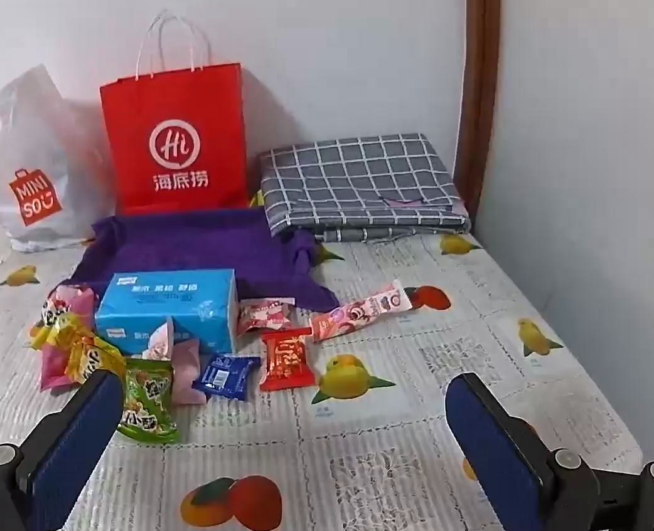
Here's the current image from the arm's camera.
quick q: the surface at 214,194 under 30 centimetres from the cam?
no
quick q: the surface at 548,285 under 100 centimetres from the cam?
yes
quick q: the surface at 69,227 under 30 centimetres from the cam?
no
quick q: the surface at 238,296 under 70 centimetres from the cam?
yes
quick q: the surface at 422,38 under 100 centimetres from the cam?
yes
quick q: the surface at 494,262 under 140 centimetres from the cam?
yes
